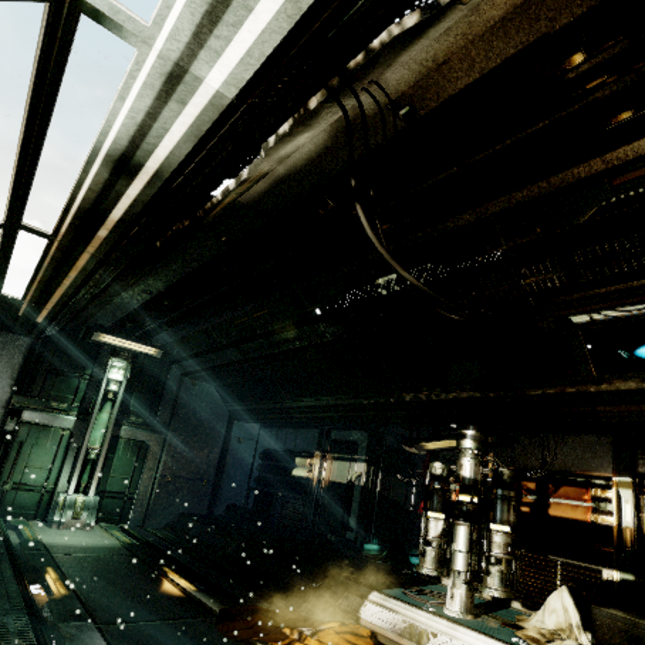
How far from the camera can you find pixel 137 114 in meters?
3.28

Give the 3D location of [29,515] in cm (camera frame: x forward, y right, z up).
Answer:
(1077, -663, -443)

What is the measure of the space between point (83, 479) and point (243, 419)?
4.15m

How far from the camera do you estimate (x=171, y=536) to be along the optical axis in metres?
11.3

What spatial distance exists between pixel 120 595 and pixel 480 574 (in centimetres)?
488

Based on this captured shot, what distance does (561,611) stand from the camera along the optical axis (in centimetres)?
519

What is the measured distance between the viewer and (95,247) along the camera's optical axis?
18.3 feet

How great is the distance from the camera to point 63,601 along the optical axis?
5596 mm

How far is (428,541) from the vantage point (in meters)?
6.26

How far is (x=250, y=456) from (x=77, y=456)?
4681 millimetres

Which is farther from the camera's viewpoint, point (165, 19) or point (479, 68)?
point (479, 68)

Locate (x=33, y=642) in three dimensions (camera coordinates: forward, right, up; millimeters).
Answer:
(4433, -2734, -3070)

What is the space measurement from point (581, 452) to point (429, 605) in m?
3.11

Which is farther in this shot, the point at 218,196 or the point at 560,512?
the point at 560,512

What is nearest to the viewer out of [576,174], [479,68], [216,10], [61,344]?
[216,10]

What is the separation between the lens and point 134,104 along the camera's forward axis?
3195mm

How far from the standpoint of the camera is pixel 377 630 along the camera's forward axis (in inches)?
224

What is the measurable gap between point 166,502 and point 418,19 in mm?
12709

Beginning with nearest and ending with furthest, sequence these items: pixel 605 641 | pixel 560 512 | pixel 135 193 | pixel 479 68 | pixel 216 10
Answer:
1. pixel 216 10
2. pixel 479 68
3. pixel 135 193
4. pixel 605 641
5. pixel 560 512

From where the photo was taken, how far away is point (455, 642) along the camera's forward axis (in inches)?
197

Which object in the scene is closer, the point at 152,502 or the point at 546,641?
the point at 546,641

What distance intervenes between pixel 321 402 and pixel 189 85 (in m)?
7.81

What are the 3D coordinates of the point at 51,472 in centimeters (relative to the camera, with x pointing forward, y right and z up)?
(1117, -633, -359)
